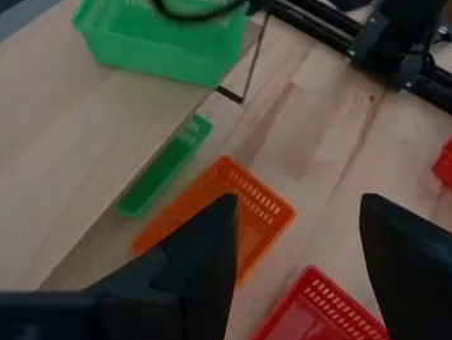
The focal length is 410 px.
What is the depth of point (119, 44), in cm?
38.7
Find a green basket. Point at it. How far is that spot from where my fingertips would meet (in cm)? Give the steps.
Where the fingertips would meet: pixel (305, 215), depth ≈ 11.0 cm
Green basket: pixel (155, 179), depth ≈ 48.9 cm
Forward = object depth − fingertip depth = 48.9 − 11.0 = 37.9 cm
Right of the fingertips ≈ -14.2 cm
Down from the fingertips ≈ 2.4 cm
Distance = √(forward² + right² + down²) = √(37.9² + (-14.2)² + 2.4²) = 40.5 cm
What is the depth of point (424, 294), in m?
0.074
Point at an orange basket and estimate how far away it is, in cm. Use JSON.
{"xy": [266, 211], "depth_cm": 50.0}
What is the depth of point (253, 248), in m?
0.500
